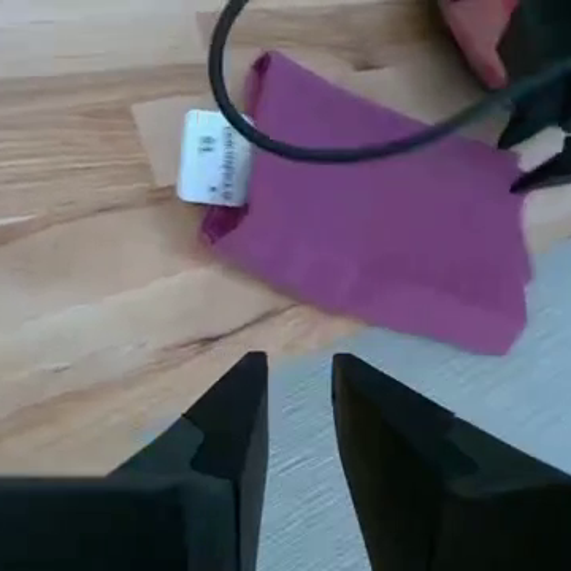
Query: How far is the white label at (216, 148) from the closed-fingertip point along each camera axis (x right, y down, z forward)? Report x, y, z in millimetres, measured from the fingertips.
Result: (-34, -96, 165)
